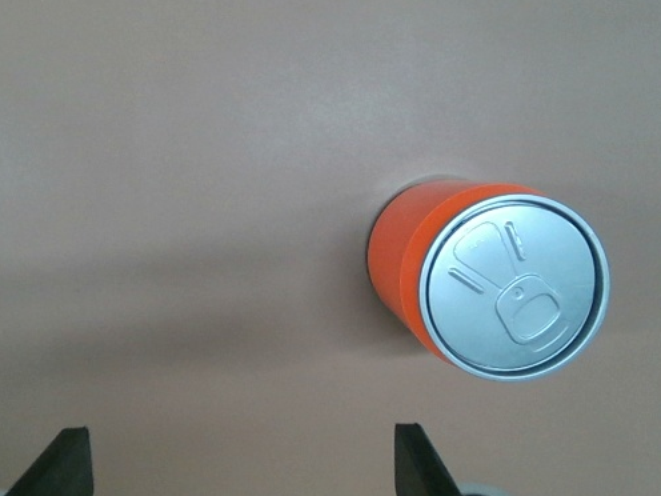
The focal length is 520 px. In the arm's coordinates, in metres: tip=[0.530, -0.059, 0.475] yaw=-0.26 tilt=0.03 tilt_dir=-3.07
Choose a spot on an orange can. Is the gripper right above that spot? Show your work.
Orange can: pixel (492, 270)
Where the gripper would land: (275, 244)
Offset right in the image ≈ 0.189 m
Offset up in the image ≈ 0.002 m
Image right, in the arm's axes = (cos(yaw), sin(yaw)) = (cos(-0.26), sin(-0.26)) = (0.966, -0.257)
Image up, in the arm's axes = (-sin(yaw), cos(yaw)) = (0.257, 0.966)
Move = offset right × image right + offset up × image up = 0.189 × (0.966, -0.257) + 0.002 × (0.257, 0.966) = (0.183, -0.047) m
New position = tip + move = (0.530, -0.059) + (0.183, -0.047) = (0.713, -0.106) m
Length of the move = √(0.183² + (-0.047)²) = 0.189 m
Lined up (within 0.02 m)? 0.189 ≥ 0.02, so no
